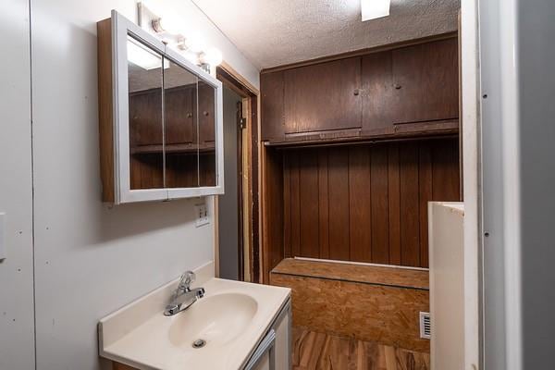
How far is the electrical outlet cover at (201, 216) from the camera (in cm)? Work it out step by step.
Edge pixels: (202, 203), (202, 226)
True size ≈ 12.5 cm
Size in pixels = 226 − 203 = 23 px
Focal length ≈ 250 px
Distance = focal length × true size / size in pixels = 250 × 12.5 / 23 = 135.9 cm
